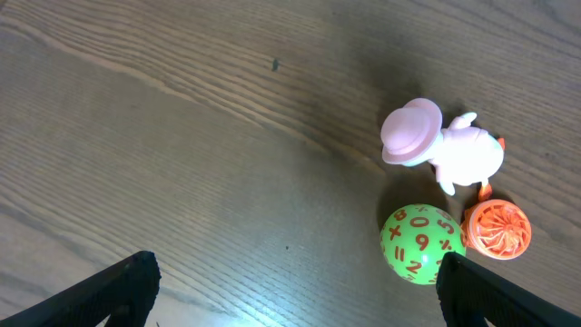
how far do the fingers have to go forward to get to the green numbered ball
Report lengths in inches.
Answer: ~4.3 inches
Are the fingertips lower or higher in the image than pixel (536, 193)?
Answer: lower
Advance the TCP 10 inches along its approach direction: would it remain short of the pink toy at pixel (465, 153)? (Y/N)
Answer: N
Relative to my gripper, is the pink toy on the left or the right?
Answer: right
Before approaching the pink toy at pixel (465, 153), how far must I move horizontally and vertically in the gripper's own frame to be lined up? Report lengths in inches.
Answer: right: 6.0 inches, down: 1.3 inches
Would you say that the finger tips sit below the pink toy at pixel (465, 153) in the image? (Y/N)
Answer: Y
